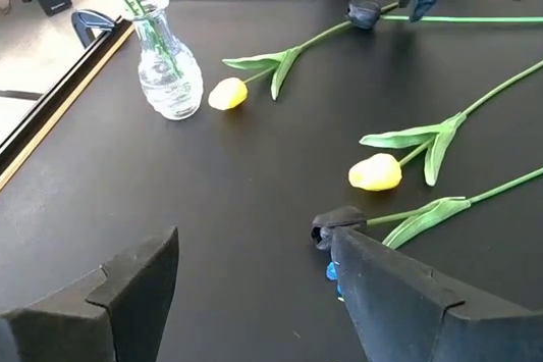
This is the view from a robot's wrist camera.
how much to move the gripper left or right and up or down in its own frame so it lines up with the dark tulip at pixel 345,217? 0.082 m to the right; 0.058 m down
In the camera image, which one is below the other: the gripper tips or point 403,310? Point 403,310
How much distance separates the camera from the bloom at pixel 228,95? 0.393 m
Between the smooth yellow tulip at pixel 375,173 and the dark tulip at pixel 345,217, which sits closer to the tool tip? The dark tulip
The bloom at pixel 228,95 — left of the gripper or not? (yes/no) Yes
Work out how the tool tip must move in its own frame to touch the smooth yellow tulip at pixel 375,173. 0.116 m to the right; 0.032 m down; 0.177 m forward
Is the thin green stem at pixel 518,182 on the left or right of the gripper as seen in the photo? Right
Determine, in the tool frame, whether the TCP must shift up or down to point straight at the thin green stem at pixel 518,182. Down
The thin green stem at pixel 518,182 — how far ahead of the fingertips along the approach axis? 0.173 m
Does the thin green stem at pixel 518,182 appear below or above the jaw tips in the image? Above
